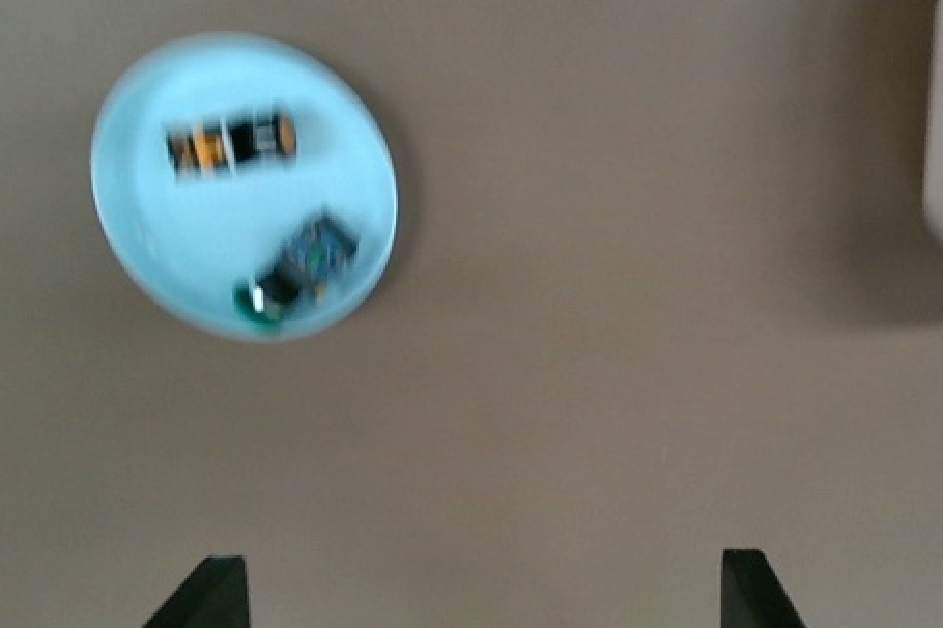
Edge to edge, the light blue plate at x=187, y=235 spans 18.4 centimetres.
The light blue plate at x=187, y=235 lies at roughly 51.2 centimetres from the camera.
